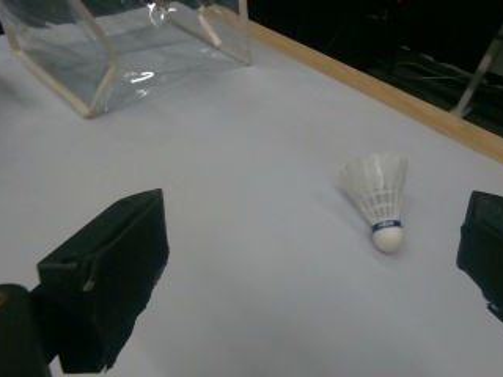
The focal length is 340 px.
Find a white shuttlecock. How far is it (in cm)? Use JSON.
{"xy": [378, 195], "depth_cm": 29.2}
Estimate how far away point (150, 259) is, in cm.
8.0
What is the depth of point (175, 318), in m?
0.237
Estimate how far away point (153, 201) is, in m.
0.082
